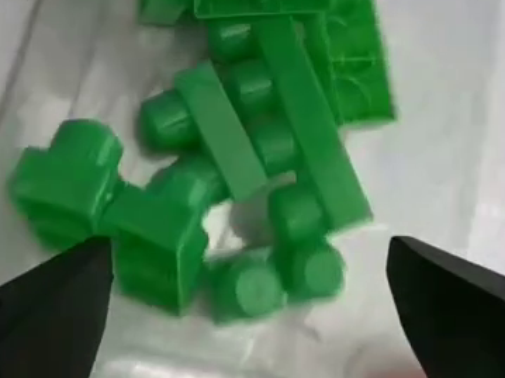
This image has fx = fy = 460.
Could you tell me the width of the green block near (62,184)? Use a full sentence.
Side to side, the width of the green block near (62,184) is about 4.3 centimeters.

